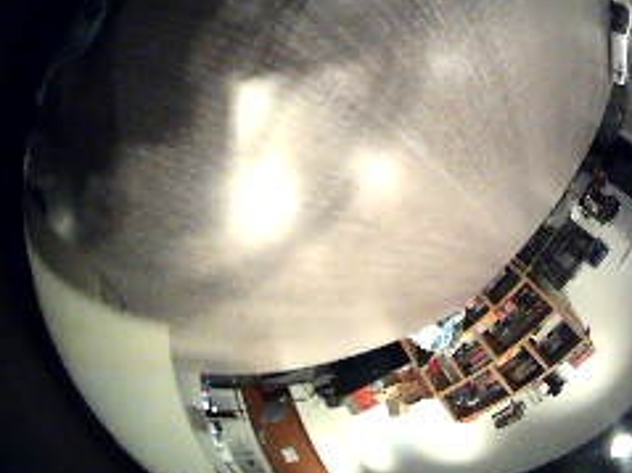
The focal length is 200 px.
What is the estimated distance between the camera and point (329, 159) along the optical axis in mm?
69

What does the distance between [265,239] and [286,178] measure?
3.0 centimetres

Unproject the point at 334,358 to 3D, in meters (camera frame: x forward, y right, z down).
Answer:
(0.267, 0.016, 0.172)

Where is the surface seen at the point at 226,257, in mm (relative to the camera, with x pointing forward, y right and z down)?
(92, -41, 10)

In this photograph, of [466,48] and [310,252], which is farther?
[310,252]

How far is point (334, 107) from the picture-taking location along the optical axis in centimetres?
5.6

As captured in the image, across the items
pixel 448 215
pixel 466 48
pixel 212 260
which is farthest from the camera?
pixel 448 215

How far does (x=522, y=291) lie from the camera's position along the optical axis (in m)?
1.11

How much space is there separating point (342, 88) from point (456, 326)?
1557 millimetres

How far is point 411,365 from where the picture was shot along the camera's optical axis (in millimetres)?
1874

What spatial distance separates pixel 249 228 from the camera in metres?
0.08

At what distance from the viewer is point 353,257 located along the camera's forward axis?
0.373ft

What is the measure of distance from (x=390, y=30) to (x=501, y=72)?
0.227ft

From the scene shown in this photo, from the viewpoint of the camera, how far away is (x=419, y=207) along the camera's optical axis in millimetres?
98

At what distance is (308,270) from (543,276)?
2090 millimetres

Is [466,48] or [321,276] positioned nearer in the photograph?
[466,48]

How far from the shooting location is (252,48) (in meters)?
0.04

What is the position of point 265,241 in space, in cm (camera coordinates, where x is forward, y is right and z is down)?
(9.0, -2.2, 0.3)

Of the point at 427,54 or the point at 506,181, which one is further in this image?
the point at 506,181

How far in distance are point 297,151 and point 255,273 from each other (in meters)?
0.07

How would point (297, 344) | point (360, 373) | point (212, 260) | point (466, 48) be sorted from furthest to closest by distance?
point (360, 373), point (297, 344), point (212, 260), point (466, 48)

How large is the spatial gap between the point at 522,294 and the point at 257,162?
212.6 cm

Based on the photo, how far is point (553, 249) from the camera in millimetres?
888
